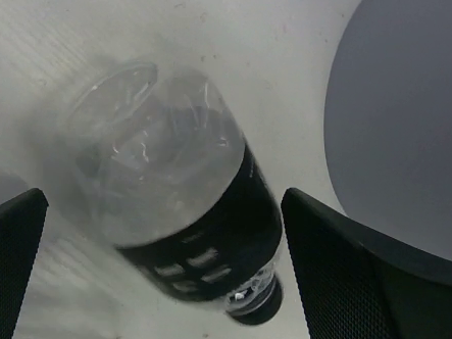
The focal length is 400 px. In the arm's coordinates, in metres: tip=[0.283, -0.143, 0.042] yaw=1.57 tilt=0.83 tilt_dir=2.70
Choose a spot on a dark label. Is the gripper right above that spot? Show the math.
Dark label: pixel (241, 225)
Where the gripper would land: (158, 220)
Offset right in the image ≈ 0.017 m
Offset up in the image ≈ 0.004 m
Image right, in the arm's axes = (cos(yaw), sin(yaw)) = (cos(1.57), sin(1.57)) = (0.001, 1.000)
Image up, in the arm's axes = (-sin(yaw), cos(yaw)) = (-1.000, 0.001)
Move = offset right × image right + offset up × image up = 0.017 × (0.001, 1.000) + 0.004 × (-1.000, 0.001) = (-0.004, 0.017) m
Goal = tip + move = (0.283, -0.143) + (-0.004, 0.017) = (0.279, -0.126) m
Length of the move = √((-0.004)² + 0.017²) = 0.017 m
Lined up (within 0.02 m)? 0.017 < 0.02, so yes
